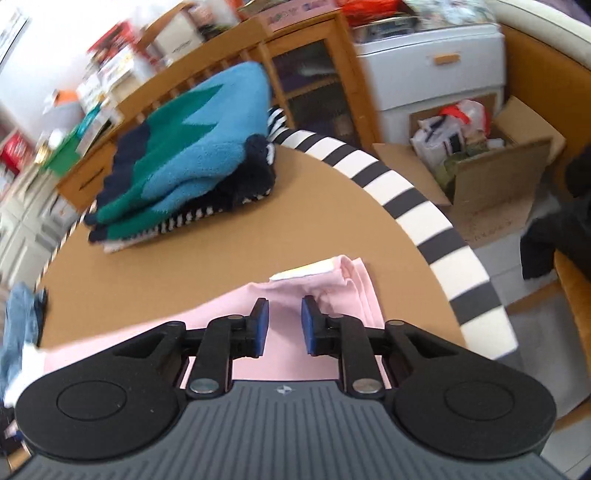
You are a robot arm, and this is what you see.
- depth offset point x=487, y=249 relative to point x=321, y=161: 0.53 meters.
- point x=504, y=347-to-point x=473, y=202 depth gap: 0.54 meters.
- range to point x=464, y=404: 0.04 meters.
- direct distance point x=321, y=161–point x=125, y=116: 0.64 meters.
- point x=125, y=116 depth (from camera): 0.60 meters.
